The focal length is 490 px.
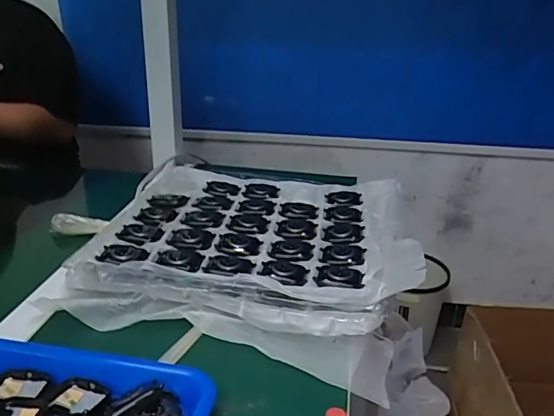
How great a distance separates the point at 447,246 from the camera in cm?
118.2

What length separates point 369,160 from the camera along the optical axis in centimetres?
104.9

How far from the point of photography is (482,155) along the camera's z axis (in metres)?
0.99

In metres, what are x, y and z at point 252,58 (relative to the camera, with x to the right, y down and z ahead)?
(-0.047, -0.281, 0.915)

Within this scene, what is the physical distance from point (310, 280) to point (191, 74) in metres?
0.77

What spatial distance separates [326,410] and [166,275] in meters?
0.19

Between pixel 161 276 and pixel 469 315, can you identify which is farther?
pixel 469 315

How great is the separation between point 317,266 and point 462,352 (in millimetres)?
554

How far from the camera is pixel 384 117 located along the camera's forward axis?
104.6 centimetres

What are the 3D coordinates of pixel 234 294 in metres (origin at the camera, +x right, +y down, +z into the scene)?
(-0.040, 0.081, 0.453)

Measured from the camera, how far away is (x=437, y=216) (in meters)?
1.14

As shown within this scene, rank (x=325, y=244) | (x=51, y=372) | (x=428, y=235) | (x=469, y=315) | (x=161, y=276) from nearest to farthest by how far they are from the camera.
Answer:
(x=51, y=372)
(x=161, y=276)
(x=325, y=244)
(x=469, y=315)
(x=428, y=235)

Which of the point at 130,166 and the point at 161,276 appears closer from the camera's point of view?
the point at 161,276

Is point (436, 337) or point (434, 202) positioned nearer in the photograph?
point (434, 202)

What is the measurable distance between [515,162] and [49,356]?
36.33 inches

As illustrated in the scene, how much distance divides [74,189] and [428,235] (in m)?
0.82

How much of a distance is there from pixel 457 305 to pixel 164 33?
990 mm

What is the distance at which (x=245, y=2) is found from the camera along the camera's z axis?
29.28 inches

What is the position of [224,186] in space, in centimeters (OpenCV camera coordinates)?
(-6.7, -2.7, 62.6)

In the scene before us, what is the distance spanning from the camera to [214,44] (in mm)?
947

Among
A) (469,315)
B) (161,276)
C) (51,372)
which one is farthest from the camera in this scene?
(469,315)

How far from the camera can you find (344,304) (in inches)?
17.05

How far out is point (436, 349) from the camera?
1.24 m
